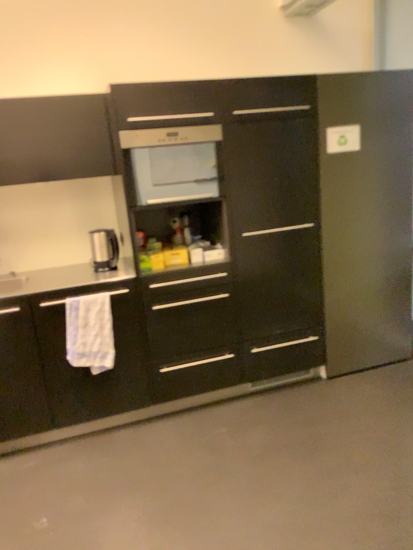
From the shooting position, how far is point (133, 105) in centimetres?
228

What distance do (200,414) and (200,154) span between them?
149cm

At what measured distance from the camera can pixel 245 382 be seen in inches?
110

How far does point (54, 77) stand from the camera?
8.85ft

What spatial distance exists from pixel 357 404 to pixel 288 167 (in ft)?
4.66

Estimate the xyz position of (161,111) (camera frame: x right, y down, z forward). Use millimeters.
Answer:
(-227, -806, 2324)

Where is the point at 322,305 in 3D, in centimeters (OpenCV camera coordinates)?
(73, 23, 283)

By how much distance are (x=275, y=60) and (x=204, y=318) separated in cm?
180

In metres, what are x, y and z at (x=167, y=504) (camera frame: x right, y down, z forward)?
(-0.17, 1.04, 1.99)

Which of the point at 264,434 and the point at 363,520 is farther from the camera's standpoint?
the point at 264,434

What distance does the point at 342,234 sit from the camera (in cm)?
276

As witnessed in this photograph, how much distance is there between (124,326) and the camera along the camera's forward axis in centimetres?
249

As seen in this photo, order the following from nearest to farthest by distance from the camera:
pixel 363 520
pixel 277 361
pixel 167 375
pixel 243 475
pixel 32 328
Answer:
pixel 363 520
pixel 243 475
pixel 32 328
pixel 167 375
pixel 277 361

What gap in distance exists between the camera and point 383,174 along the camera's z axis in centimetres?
276

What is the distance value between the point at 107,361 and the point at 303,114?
1745mm

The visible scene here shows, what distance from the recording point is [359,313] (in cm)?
292

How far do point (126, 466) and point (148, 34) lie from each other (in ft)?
8.14

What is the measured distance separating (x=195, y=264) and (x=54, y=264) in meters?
0.97

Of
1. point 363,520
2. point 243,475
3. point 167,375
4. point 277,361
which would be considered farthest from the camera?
point 277,361

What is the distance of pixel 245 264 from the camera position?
8.60 feet

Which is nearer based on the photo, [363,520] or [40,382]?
[363,520]

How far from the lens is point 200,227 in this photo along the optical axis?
2.86 meters

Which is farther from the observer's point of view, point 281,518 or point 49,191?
point 49,191
